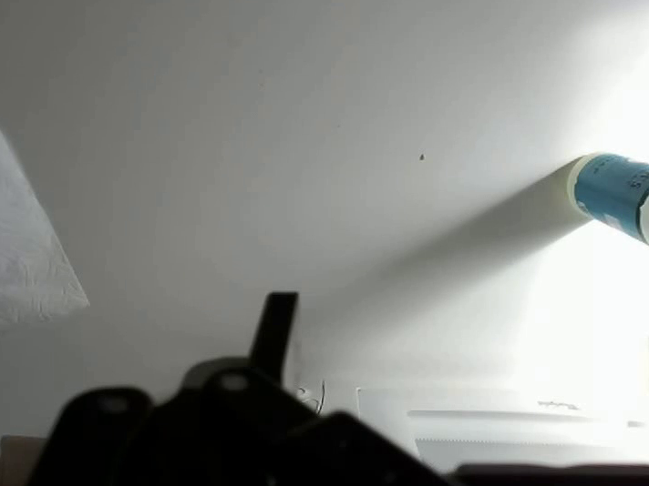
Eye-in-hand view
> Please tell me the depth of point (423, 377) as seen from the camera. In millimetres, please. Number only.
651
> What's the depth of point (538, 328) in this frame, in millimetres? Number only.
647
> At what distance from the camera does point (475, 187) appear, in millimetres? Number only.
602
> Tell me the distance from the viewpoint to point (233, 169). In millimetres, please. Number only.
581
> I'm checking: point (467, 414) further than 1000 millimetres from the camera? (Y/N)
N
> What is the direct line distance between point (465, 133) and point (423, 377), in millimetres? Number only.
239
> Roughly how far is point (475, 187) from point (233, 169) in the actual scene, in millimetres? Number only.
216
